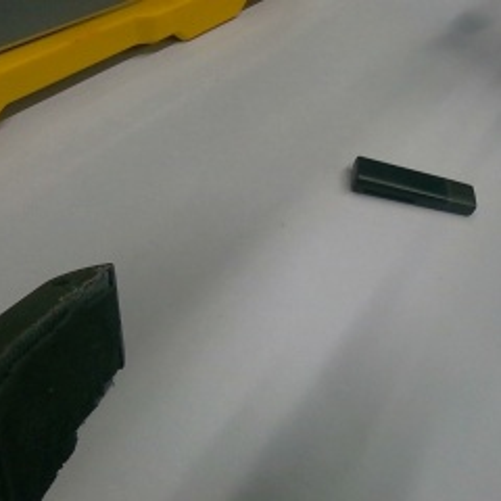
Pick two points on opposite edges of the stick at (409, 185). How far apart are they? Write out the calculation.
Real size ≈ 6.2 cm
Edge pixels: (351, 173), (475, 200)
Apparent size = √((475 - 351)² + (200 - 173)²) = 127 px
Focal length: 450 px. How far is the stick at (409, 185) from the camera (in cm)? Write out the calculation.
Distance = focal length × real size / apparent size = 450 × 6.2 / 127 = 22.0 cm
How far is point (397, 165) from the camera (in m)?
0.22
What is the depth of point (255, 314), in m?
0.17
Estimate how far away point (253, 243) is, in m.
0.19
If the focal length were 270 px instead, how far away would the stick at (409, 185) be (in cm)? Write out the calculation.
Distance = focal length × real size / apparent size = 270 × 6.2 / 127 = 13.2 cm
